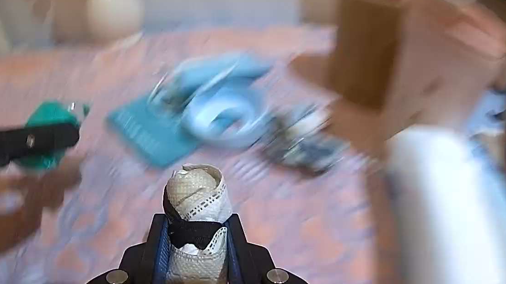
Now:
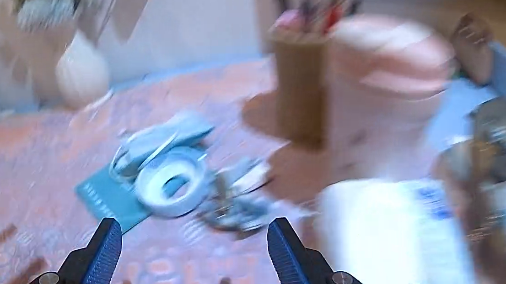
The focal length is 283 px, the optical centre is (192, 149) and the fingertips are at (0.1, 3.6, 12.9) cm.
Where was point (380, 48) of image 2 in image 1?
[461, 6]
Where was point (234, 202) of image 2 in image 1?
[298, 140]
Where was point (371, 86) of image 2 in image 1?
[455, 38]
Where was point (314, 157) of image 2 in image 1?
[368, 113]
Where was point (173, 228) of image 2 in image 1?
[226, 164]
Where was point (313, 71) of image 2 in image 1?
[378, 32]
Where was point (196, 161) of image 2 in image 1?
[252, 97]
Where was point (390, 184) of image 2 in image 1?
[456, 136]
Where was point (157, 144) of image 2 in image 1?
[211, 74]
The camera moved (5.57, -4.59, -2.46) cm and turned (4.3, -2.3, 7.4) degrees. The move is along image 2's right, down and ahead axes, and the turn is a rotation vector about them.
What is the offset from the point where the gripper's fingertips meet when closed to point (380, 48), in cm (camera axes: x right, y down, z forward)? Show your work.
Same point in image 1: (461, 6)
Lens distortion: too large to triangulate
Depth by eye ≈ 11.4 cm
Right of the camera ≈ 9.6 cm
Down from the camera ≈ -5.2 cm
Offset = (right, down, depth) - fingertips = (9.6, -5.2, 11.4) - (0.1, 3.6, 12.9) = (9.5, -8.8, -1.5) cm
Would the fingertips close on that exact spot? no
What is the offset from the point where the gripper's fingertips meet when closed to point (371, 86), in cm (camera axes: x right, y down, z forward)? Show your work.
Same point in image 1: (455, 38)
Lens distortion: too large to triangulate
Depth by eye ≈ 12.6 cm
Right of the camera ≈ 9.6 cm
Down from the camera ≈ -3.4 cm
Offset = (right, down, depth) - fingertips = (9.6, -3.4, 12.6) - (0.1, 3.6, 12.9) = (9.5, -7.0, -0.3) cm
Would the fingertips close on that exact spot? no
